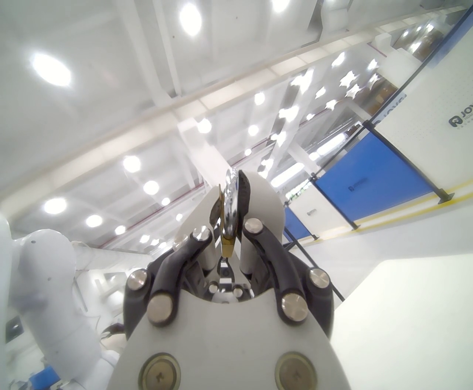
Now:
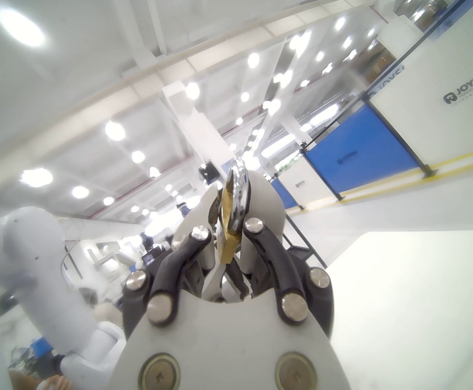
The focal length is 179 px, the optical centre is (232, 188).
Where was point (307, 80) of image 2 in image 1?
[312, 114]
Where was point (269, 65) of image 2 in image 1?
[275, 102]
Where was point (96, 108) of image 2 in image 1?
[115, 142]
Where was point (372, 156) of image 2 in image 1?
[383, 182]
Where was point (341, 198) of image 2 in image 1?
[356, 227]
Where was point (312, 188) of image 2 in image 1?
[325, 216]
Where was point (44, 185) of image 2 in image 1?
[60, 213]
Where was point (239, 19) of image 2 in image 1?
[246, 63]
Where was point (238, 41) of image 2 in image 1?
[246, 82]
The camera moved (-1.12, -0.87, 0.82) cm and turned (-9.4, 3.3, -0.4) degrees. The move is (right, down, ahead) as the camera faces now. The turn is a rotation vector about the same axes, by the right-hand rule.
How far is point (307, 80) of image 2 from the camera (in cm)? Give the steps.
In image 1: (312, 114)
Lens distortion: small
Without the rotation = (312, 114) rotated by (9.4, -3.3, 0.4) degrees = (307, 80)
Disparity in x = 307 - 307 = 0 px, too small to triangulate
Estimated depth ~ 542.4 cm
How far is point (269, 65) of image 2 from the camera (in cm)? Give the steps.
In image 1: (275, 102)
Lens distortion: small
Without the rotation = (275, 102) rotated by (9.4, -3.3, 0.4) degrees = (269, 64)
Disparity in y = 64 - 65 = -1 px, too small to triangulate
Estimated depth ~ 430.1 cm
